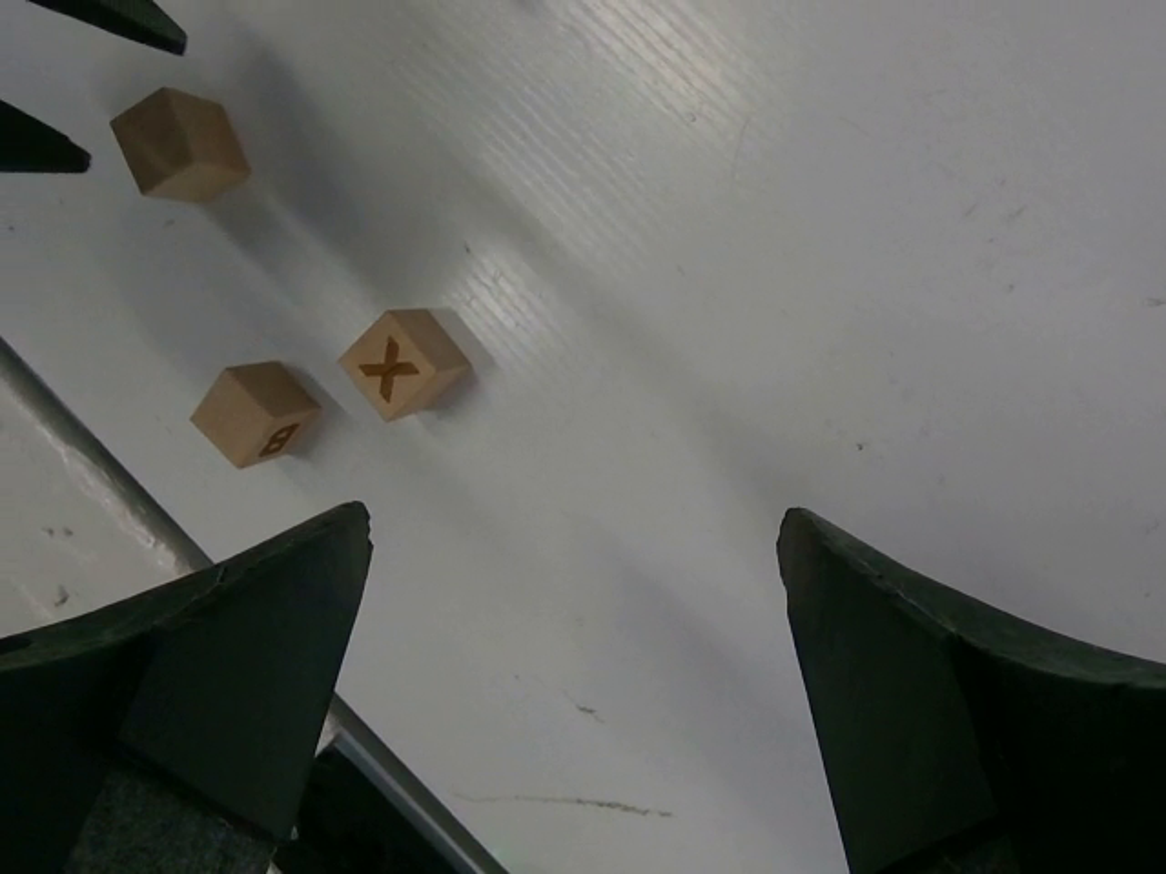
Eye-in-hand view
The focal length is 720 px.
- To centre the light-tan wood block near (257, 410) in the photo, should the camera be panned right or left?
= left
- Imagine wiping the image blank with a sideways stroke beginning at the left border. Does the light-tan wood block near (257, 410) vanish ahead of the centre point?
= yes
